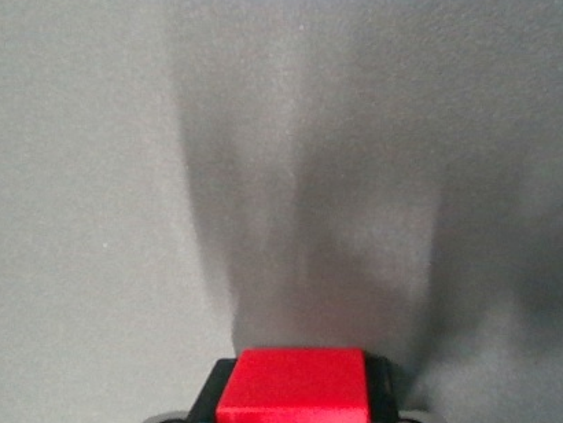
Input: Say the depth of pixel column 323, row 263. (Unit: inches)
Output: 5.7
Input: Depth reading at pixel column 88, row 87? (Unit: inches)
Output: 5.7
Input: Depth of pixel column 437, row 180 from the viewer? (Unit: inches)
Output: 5.1
Input: Which of these two is further from the camera: pixel column 489, row 422, pixel column 94, row 338?
Output: pixel column 94, row 338
Input: Please estimate how far pixel column 88, row 87 lies from pixel column 258, row 371. (Unit: inches)
Output: 3.4
Input: Let me check the distance from pixel column 437, row 180 to pixel column 323, row 263. (Unit: inches)
Output: 1.5
Input: Find the distance between pixel column 85, row 124 and the camera. (Unit: inches)
Output: 5.8
Input: Taking 3 in as the threshold, is pixel column 258, row 371 beyond it from the camera? Return a boolean.
Output: True
